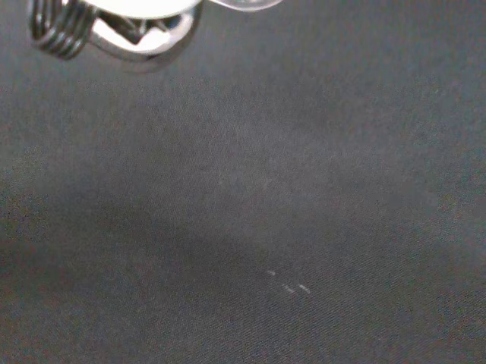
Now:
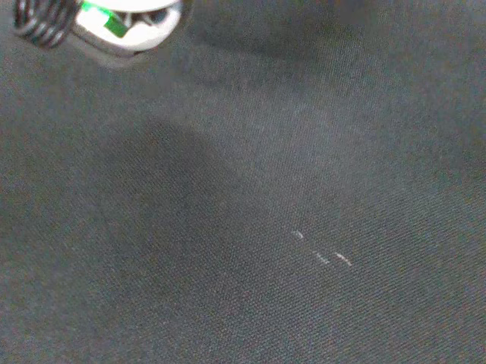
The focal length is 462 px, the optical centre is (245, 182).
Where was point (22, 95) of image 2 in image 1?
[65, 180]
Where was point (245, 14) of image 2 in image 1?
[225, 112]
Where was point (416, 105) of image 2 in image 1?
[351, 172]
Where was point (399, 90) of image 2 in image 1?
[338, 162]
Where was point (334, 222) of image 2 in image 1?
[296, 262]
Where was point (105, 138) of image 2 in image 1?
[128, 209]
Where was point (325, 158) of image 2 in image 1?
[288, 215]
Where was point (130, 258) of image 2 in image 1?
[150, 297]
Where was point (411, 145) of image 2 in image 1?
[349, 202]
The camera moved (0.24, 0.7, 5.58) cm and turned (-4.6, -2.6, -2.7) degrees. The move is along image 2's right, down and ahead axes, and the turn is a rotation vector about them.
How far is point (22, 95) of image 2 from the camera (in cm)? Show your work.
In image 1: (65, 180)
Lens distortion: small
Without the rotation = (65, 180) rotated by (4.6, 2.6, 2.7) degrees = (89, 135)
Parallax in x = 89 - 22 = 67 px
Pixels from centre = 89 - 245 = -156 px
Depth = (focal length · move right - pixels from centre · move ahead) / parallax = (462 · 0.24 - (-156) · 5.58) / 67 = (110.88 - (-870.48)) / 67 = 981.36 / 67 = 14.6 cm
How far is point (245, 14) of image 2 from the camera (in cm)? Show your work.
In image 1: (225, 112)
Lens distortion: small
Without the rotation = (225, 112) rotated by (4.6, 2.6, 2.7) degrees = (250, 73)
Parallax in y = 73 - 14 = 59 px
Pixels from centre = 73 - 182 = -109 px
Depth = (focal length · move down - pixels from centre · move ahead) / parallax = (462 · 0.7 - (-109) · 5.58) / 59 = (323.4 - (-608.22)) / 59 = 931.62 / 59 = 15.8 cm
